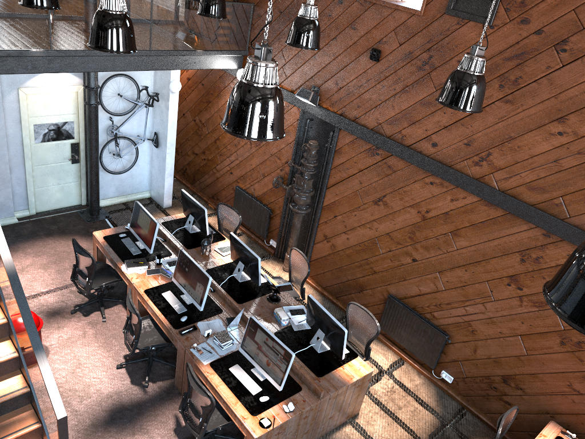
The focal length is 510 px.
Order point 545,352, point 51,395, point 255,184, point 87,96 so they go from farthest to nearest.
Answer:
point 255,184 > point 87,96 > point 545,352 > point 51,395

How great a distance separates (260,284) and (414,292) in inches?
83.6

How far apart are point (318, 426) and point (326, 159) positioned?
3.82 m

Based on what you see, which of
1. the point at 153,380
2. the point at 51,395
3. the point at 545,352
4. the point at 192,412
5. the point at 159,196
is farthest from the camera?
the point at 159,196

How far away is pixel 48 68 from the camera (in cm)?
661

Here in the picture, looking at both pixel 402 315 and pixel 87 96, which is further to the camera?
pixel 87 96

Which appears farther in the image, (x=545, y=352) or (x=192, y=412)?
(x=545, y=352)

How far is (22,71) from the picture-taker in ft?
21.1

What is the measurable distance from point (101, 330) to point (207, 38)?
4.59 metres

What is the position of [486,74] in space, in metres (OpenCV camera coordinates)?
(2.14, -1.60, 5.59)

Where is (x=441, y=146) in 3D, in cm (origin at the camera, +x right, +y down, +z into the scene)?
(182, -89, 619)

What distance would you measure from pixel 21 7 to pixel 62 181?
142 inches

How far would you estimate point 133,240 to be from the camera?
7.42 metres

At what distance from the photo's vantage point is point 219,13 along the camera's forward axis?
7.26 meters

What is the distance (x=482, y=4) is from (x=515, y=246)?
2.69m

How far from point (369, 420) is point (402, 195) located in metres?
2.90

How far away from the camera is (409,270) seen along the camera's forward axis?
22.8 ft

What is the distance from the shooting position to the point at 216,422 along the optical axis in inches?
208

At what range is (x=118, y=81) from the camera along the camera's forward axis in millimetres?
8651

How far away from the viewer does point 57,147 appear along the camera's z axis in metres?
8.65

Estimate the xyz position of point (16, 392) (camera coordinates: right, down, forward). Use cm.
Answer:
(-256, 160, 470)

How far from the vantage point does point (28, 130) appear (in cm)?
816
